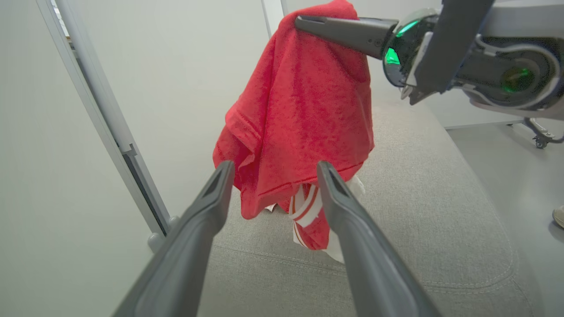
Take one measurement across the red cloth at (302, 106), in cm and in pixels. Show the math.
Real size ≈ 12.9 cm
Edges: (226, 124), (370, 92)
Size in pixels = √((370 − 226)² + (124 − 92)²) = 148 px
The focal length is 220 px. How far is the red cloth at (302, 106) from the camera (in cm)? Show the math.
Distance = focal length × real size ÷ size in pixels = 220 × 12.9 ÷ 148 = 19.2 cm
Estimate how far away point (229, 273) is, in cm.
35.8
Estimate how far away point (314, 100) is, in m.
0.185
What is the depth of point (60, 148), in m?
0.436
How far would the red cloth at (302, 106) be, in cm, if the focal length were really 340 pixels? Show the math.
Distance = focal length × real size ÷ size in pixels = 340 × 12.9 ÷ 148 = 29.6 cm
